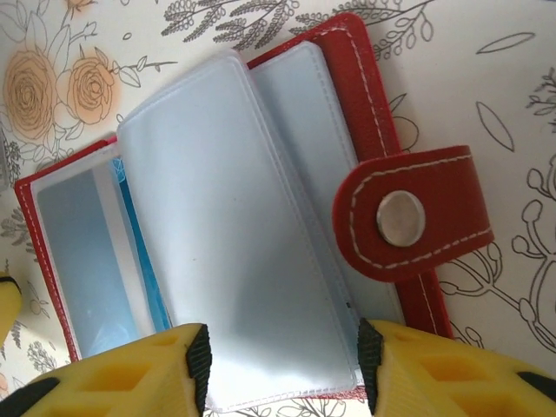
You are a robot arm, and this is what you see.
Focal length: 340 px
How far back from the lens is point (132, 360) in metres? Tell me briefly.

Its depth is about 0.070 meters.

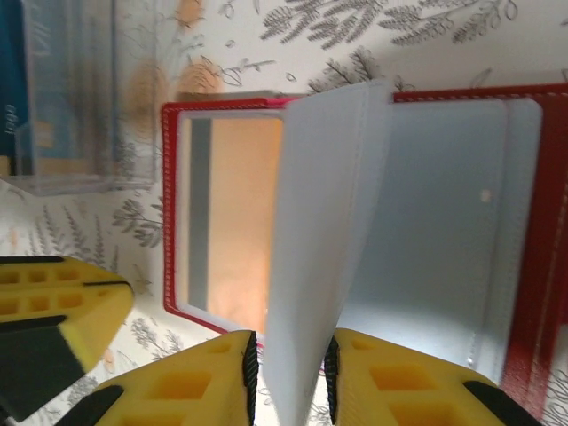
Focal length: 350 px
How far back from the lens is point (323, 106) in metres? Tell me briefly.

Its depth is about 0.116 meters.

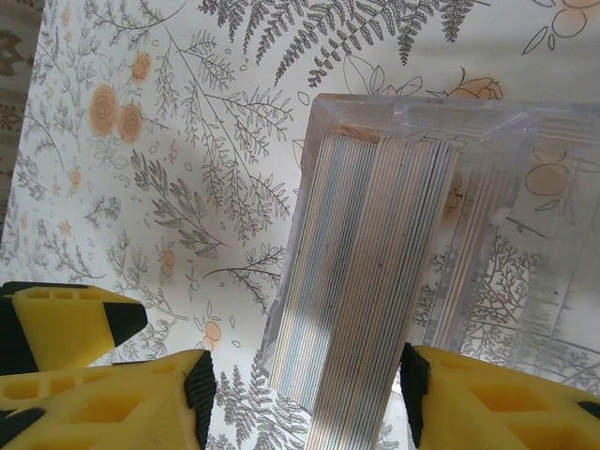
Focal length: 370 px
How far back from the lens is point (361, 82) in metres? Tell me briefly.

Its depth is about 0.162 meters.

